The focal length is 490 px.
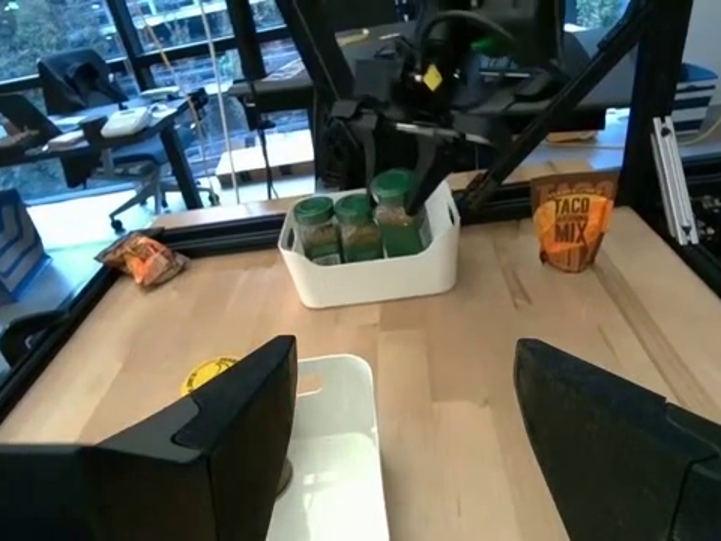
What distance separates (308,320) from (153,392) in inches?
6.86

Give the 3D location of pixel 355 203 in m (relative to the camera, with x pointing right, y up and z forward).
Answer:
(-0.006, 0.072, 0.524)

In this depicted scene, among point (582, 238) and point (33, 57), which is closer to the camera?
point (582, 238)

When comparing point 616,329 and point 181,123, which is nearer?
point 616,329

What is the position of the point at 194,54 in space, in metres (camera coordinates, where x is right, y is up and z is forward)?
(-1.066, 1.384, 3.097)

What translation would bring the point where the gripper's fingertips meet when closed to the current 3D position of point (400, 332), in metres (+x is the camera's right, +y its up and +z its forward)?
(0.033, -0.044, 0.391)

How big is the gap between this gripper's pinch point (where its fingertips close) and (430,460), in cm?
29.2

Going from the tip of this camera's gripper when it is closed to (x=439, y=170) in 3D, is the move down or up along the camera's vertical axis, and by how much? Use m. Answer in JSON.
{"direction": "up", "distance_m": 0.115}

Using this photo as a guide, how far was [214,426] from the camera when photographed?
0.211 feet

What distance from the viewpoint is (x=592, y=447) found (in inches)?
3.00

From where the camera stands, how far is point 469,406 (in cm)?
40.6

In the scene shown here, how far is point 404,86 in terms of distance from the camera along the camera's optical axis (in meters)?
0.414

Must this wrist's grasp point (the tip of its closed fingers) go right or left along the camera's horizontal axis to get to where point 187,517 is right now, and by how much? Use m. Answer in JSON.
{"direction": "left", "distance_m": 0.027}

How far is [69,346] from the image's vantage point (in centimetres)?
57.2

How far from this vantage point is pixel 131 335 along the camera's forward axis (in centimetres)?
57.0

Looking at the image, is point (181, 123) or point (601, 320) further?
point (181, 123)

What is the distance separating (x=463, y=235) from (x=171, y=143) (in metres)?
1.860

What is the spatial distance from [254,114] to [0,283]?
2067mm

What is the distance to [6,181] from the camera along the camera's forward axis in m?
2.882

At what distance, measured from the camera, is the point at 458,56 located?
0.449 metres

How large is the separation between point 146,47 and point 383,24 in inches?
106.24

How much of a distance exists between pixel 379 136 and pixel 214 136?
290.6cm

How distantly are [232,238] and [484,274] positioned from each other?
364 mm

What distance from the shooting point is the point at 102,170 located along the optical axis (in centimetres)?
284.9

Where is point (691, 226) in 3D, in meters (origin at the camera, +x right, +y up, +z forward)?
(0.374, 0.050, 0.553)

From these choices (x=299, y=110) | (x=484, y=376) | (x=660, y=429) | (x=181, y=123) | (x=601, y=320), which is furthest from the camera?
(x=181, y=123)

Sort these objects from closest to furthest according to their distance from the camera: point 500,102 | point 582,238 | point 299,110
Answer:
point 582,238 < point 500,102 < point 299,110
